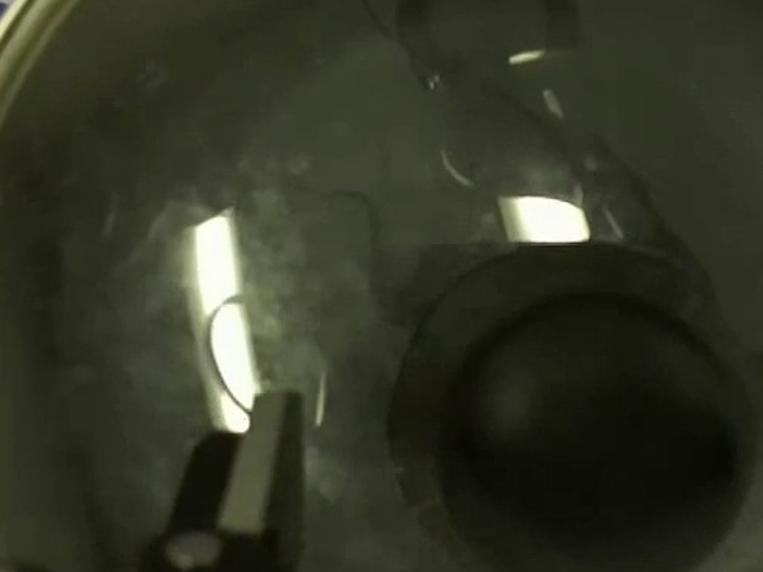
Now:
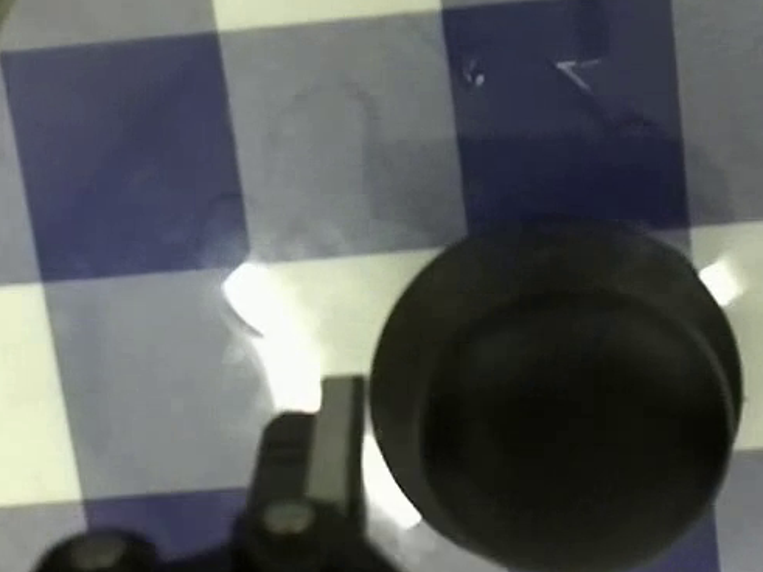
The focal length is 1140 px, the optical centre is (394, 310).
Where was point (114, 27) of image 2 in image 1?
out of view
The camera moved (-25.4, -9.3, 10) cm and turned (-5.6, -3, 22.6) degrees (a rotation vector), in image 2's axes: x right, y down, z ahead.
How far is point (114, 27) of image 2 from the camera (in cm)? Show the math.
In image 1: out of view, so can't triangulate
Depth by eye ~ 21.0 cm
